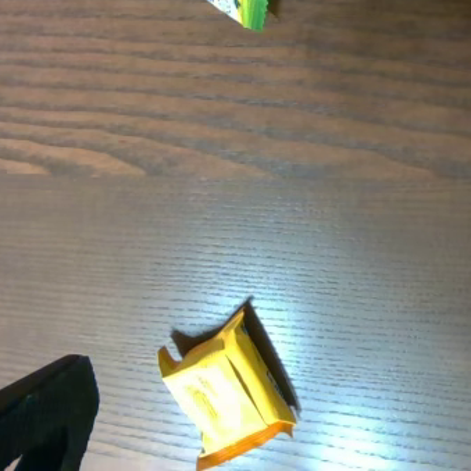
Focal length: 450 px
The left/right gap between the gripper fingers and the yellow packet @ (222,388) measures 4.1 centimetres to the left.
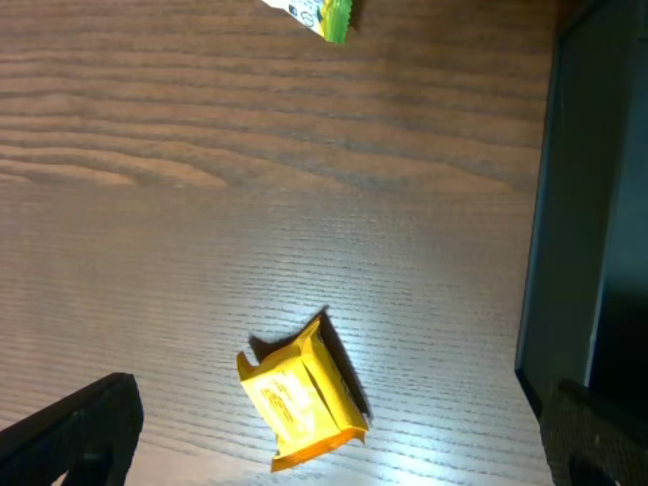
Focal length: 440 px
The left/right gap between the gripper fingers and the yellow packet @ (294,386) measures 2.3 centimetres to the left.
